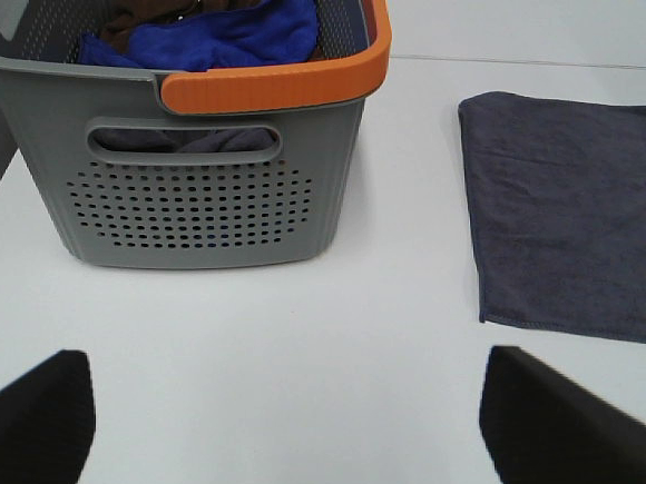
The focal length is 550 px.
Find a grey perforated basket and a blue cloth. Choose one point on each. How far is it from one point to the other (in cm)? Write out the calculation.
Grey perforated basket: at (125, 208), depth ≈ 39.2 cm
Blue cloth: at (275, 32), depth ≈ 57.9 cm
Offset in the image plane ≈ 22.2 cm
Depth offset = 57.9 - 39.2 = 18.7 cm
Distance = sqrt(offset in the image plane^2 + depth offset^2) = sqrt(22.2^2 + 18.7^2) = 29.0 cm
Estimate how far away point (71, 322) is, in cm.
42.2
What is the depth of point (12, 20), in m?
0.404
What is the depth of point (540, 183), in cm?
55.3
